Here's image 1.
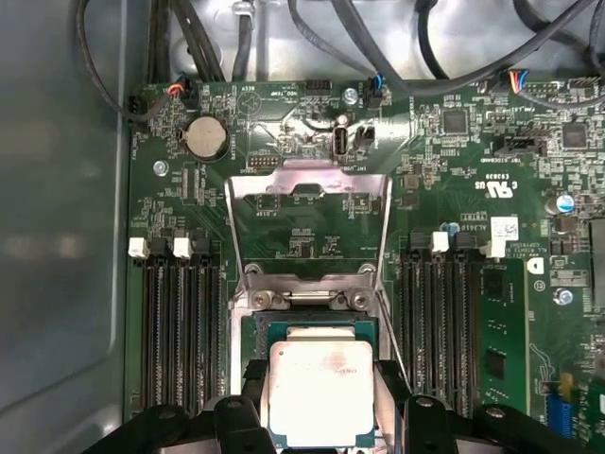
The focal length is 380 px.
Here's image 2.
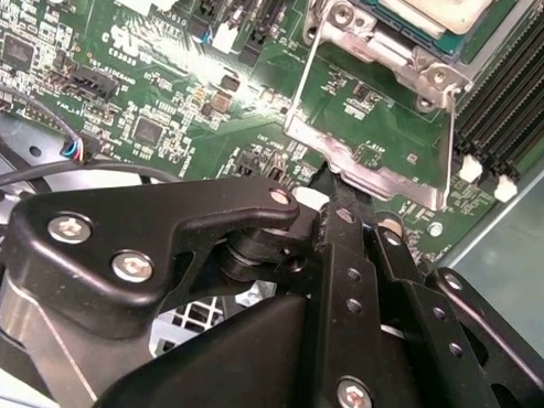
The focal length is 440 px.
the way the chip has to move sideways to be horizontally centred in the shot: right.
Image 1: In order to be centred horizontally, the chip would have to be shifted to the left.
